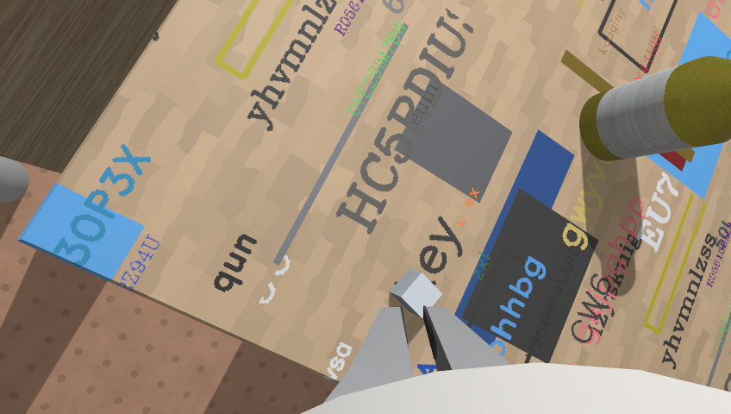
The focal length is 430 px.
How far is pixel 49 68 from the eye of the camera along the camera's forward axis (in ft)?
1.916

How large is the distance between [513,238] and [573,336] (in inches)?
3.33

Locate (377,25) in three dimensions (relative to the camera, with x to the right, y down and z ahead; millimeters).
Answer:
(8, -112, 262)

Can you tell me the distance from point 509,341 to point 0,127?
0.659 meters

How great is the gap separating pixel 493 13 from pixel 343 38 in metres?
0.109

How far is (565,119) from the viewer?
0.993ft

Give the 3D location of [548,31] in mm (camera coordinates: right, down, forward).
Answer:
(129, -124, 301)

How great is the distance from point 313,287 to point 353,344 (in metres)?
0.042

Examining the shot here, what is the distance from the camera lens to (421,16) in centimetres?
27.1

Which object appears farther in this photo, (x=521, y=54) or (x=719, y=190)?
(x=719, y=190)

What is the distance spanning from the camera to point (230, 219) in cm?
23.2

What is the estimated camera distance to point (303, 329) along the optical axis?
0.795ft

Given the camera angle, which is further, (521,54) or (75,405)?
(75,405)

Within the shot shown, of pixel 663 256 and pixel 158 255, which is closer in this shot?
pixel 158 255

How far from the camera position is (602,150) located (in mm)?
299

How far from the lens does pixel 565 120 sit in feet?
0.993

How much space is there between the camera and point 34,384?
860 millimetres

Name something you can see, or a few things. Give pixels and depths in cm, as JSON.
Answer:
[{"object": "cube", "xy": [415, 292], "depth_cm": 24.4}, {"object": "bottle", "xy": [661, 112], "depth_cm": 24.8}]
